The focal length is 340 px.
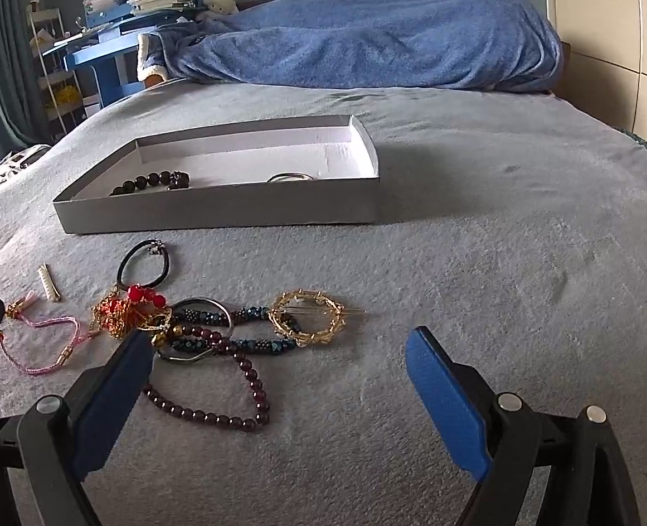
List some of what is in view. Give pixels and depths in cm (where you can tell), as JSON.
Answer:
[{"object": "grey box", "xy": [219, 213], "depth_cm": 25.1}, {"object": "black bead bracelet", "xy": [150, 182]}, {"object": "pink cord bracelet", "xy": [42, 342]}, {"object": "gold ring brooch", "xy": [306, 318]}, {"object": "dark red bead bracelet", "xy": [219, 395]}]

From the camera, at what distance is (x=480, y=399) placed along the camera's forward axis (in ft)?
0.250

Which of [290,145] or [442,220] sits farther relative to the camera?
[290,145]

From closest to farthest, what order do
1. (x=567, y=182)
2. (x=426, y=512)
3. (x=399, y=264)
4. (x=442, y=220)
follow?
(x=426, y=512) < (x=399, y=264) < (x=442, y=220) < (x=567, y=182)

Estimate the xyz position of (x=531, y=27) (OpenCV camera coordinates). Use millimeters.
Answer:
(651, -664, 695)

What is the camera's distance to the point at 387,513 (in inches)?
3.93

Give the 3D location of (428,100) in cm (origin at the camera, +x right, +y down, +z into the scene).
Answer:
(23.4, -33.8, 64.9)

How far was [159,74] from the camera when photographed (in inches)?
35.78

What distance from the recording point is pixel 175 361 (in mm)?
158

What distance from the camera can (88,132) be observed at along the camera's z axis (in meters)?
0.567

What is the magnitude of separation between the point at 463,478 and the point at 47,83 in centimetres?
248.2

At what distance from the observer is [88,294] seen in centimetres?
19.9

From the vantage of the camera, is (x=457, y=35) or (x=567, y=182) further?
(x=457, y=35)

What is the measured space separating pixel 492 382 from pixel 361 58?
3.156 feet

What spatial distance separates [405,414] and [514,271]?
131 mm

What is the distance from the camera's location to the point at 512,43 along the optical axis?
70.2 centimetres

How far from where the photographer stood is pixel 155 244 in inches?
9.45

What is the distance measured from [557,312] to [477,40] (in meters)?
0.905
